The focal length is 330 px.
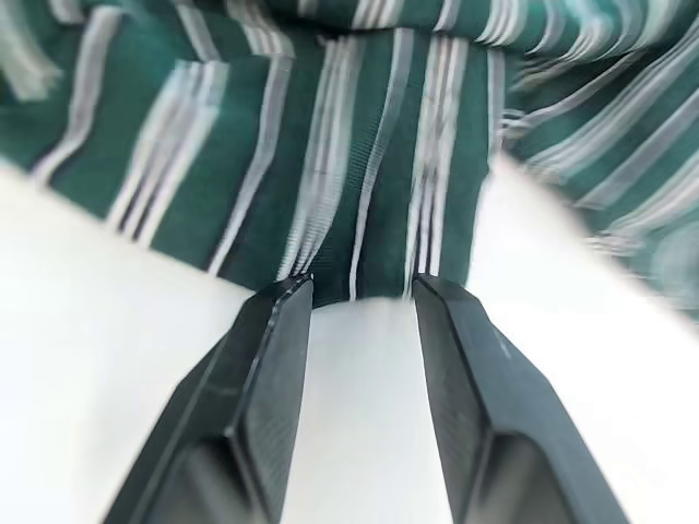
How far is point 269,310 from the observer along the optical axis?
0.228 feet

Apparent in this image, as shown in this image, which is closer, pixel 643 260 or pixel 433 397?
pixel 433 397

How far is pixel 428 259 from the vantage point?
0.358 ft

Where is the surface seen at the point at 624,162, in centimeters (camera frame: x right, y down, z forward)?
(11.0, -4.6, 13.5)

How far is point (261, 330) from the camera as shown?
6.5 centimetres

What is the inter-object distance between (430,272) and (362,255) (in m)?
0.02

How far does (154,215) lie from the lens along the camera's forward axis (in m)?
0.09

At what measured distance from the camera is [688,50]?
0.12 metres

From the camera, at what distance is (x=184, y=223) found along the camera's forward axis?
0.09m

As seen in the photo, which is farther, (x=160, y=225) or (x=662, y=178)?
(x=662, y=178)

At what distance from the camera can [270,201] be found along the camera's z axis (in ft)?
0.32

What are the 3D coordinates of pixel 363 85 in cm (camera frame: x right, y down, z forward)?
(0.3, -6.0, 10.6)

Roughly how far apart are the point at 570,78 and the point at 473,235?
0.253ft

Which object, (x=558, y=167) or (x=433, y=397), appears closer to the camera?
(x=433, y=397)

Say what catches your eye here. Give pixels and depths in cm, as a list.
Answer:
- striped hem (360, 165): 10.3 cm

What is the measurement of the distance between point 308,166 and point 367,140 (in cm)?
2.1

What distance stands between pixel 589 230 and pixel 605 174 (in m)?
0.02

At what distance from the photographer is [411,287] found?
0.10 meters
